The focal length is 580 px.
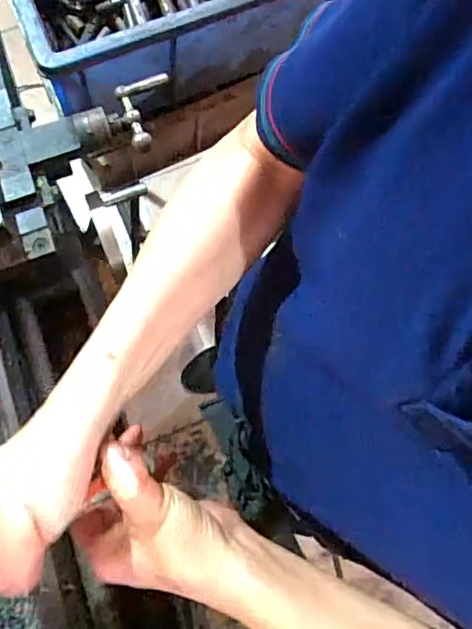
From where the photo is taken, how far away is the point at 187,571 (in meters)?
0.359

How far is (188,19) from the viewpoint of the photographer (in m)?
0.531

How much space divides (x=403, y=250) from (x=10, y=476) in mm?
234

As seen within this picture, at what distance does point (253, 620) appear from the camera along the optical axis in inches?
14.30

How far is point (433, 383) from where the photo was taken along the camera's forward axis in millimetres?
250

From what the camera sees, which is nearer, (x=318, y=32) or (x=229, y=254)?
(x=318, y=32)

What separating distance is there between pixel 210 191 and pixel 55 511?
196mm

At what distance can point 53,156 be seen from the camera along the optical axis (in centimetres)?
49.0

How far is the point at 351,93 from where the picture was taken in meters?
0.320

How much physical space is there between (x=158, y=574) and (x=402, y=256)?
0.231 meters

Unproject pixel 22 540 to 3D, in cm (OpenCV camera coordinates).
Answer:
(-11.0, 10.9, 31.4)

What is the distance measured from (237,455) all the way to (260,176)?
11.20 inches

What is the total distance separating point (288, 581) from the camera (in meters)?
0.371

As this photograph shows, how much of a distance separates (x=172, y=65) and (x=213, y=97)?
0.115 m

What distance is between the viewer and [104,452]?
0.344 metres

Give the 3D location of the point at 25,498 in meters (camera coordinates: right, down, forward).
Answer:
(-0.112, 0.092, 0.319)

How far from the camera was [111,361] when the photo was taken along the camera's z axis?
336 mm

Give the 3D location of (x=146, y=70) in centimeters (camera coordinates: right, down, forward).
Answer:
(-10.2, -28.1, 61.1)

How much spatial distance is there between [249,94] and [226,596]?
1.924ft
